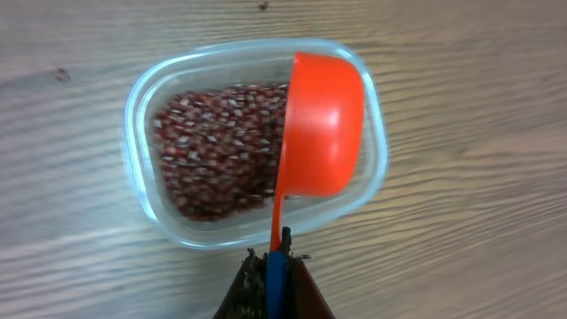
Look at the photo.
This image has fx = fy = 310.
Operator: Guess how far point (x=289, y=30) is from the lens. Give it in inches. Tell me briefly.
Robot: The range from the camera to point (x=289, y=30) is 10.8 inches.
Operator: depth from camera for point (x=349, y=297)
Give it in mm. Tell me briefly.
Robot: Point (x=349, y=297) lies at roughly 281 millimeters from the camera.
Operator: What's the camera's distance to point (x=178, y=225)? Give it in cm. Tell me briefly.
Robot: The distance between the lens and point (x=178, y=225) is 17.5 centimeters.
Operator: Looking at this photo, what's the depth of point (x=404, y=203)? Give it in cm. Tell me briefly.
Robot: The range from the camera to point (x=404, y=203) is 30.2 centimeters.
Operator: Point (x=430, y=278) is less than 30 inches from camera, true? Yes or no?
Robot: yes
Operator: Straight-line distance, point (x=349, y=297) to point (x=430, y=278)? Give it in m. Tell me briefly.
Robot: The distance of point (x=349, y=297) from point (x=430, y=278) is about 0.091 meters.
